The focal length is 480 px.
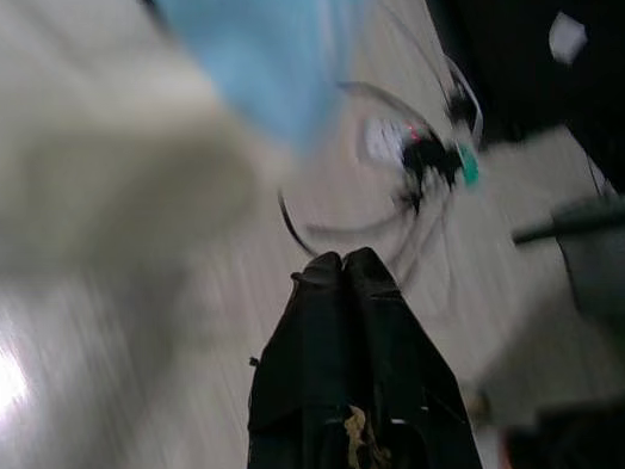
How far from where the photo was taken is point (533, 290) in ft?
2.840

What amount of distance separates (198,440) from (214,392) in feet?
0.160

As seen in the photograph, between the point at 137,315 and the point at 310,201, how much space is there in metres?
0.255

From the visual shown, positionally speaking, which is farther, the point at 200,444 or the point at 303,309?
the point at 200,444

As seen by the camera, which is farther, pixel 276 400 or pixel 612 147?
pixel 612 147

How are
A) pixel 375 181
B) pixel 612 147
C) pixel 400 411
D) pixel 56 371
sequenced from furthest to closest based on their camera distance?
pixel 612 147 > pixel 375 181 > pixel 56 371 > pixel 400 411

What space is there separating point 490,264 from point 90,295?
64.5 cm

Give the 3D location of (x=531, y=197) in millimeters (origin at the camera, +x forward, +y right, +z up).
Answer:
(893, 396, 68)

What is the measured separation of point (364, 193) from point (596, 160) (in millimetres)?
542

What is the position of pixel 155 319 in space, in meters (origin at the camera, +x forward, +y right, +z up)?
(0.486, -0.159, -0.085)

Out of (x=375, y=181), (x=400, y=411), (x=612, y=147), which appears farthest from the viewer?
(x=612, y=147)

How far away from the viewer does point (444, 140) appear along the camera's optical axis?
782 mm

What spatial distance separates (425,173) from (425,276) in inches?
6.18

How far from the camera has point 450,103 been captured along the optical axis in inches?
31.13

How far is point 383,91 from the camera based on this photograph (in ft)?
2.402

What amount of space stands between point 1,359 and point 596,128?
976mm

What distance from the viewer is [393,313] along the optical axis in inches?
3.06

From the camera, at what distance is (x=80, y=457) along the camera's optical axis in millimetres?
434

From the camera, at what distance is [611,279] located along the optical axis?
89.4 centimetres

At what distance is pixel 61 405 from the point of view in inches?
16.89

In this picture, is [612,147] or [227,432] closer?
[227,432]

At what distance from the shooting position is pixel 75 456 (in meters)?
0.432

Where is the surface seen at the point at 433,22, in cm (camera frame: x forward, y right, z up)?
(79.2, 20.0, 35.3)
